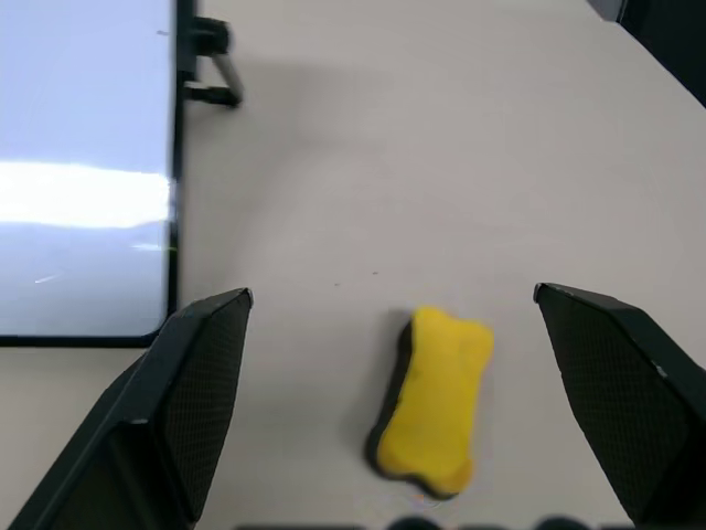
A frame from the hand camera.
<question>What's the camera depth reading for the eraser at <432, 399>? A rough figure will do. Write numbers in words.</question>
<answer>eighteen centimetres</answer>
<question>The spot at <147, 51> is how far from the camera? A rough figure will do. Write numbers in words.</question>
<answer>twenty centimetres</answer>
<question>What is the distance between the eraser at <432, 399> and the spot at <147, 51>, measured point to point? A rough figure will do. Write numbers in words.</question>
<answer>twenty centimetres</answer>
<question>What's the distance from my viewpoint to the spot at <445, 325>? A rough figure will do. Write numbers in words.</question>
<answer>twenty centimetres</answer>
